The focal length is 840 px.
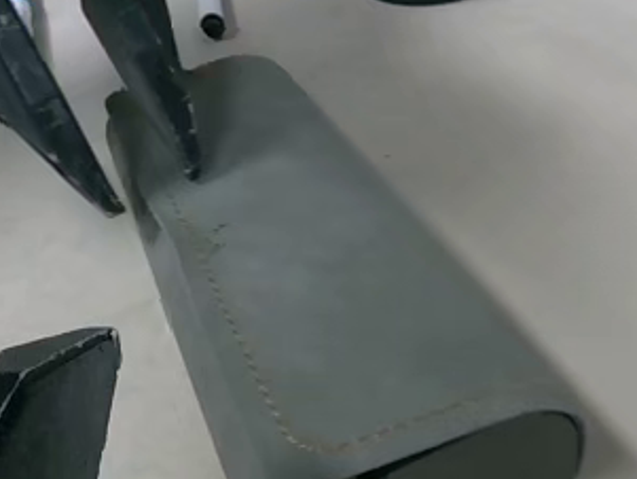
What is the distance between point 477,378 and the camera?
0.130m

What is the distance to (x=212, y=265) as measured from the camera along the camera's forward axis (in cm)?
15.9

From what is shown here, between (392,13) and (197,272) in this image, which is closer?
(197,272)

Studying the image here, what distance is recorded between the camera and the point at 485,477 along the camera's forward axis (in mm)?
130

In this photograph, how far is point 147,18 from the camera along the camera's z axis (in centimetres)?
18.6

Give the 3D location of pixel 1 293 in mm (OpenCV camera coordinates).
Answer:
(-80, 14, 208)

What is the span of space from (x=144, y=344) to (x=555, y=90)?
0.136 metres

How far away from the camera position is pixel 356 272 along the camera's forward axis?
154mm

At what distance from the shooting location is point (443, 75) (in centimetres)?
25.5

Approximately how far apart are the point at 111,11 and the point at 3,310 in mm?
77

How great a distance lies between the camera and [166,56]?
0.611 feet

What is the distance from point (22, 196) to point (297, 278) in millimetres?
119

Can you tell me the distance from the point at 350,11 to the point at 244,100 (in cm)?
11.2

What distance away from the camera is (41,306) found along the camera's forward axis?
0.663 ft

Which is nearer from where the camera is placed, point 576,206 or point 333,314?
point 333,314

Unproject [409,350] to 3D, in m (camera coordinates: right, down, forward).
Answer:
(0.015, 0.018, 0.136)

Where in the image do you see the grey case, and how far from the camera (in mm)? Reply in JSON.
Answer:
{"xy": [329, 329], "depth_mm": 142}

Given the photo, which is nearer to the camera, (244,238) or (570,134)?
(244,238)
